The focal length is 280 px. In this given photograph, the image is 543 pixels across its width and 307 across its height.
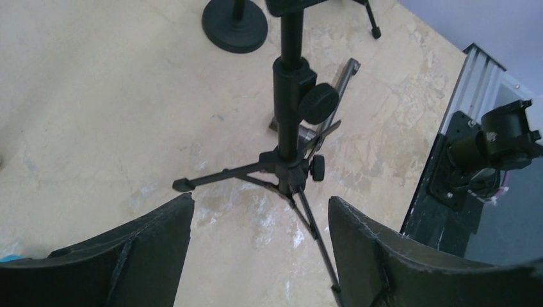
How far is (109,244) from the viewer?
8.0 cm

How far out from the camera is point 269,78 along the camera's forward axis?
0.452 metres

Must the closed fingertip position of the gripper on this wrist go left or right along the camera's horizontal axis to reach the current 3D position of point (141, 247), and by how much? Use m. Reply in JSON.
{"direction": "left", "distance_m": 0.036}

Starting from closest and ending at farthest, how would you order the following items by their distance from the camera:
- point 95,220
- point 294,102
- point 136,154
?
point 294,102 < point 95,220 < point 136,154

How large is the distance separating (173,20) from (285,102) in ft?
1.248

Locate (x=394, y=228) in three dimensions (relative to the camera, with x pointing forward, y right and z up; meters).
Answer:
(0.435, 0.189, -0.115)

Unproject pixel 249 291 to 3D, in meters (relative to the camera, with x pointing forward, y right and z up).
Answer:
(0.349, -0.034, -0.174)

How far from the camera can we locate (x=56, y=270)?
2.14 inches

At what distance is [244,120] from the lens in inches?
16.44

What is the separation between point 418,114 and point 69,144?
564mm

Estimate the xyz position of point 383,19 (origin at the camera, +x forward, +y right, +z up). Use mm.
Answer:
(572, 225, 286)

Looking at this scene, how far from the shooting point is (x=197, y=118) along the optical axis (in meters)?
0.399

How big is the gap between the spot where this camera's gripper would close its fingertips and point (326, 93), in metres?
0.065

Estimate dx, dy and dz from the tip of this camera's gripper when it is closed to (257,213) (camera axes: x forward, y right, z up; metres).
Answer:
(0.233, -0.017, -0.056)

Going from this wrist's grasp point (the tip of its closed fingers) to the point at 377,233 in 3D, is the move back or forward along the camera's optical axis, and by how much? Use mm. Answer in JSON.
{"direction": "back", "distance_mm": 56}

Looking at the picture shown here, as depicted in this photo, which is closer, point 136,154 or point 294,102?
point 294,102

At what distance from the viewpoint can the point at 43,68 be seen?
361 millimetres

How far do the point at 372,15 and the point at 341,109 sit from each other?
0.697ft

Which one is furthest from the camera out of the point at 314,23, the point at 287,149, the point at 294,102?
the point at 314,23

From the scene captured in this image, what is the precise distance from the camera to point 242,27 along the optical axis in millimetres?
448

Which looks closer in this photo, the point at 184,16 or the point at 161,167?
the point at 161,167

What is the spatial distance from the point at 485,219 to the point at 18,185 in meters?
0.692

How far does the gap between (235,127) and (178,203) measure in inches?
11.57

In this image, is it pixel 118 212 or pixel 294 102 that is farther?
pixel 118 212

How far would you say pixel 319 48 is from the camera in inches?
19.72

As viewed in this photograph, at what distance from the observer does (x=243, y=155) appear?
40.1 centimetres

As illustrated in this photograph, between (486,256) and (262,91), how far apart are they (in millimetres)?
464
